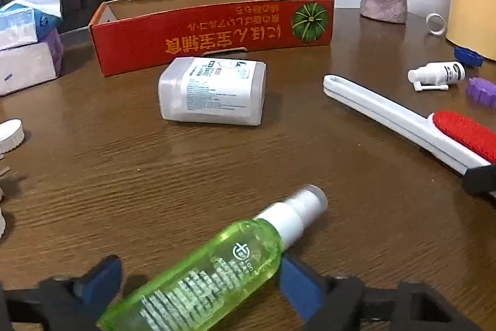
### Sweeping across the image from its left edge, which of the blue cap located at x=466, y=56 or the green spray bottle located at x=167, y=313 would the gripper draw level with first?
the green spray bottle

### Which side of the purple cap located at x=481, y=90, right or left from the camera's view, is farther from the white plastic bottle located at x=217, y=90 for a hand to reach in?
right

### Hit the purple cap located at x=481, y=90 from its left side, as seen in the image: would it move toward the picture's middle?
no

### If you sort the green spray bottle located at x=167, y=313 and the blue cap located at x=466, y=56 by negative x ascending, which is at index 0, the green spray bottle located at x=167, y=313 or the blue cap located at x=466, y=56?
the blue cap

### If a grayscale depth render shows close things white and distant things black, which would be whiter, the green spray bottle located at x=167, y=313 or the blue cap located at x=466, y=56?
the green spray bottle

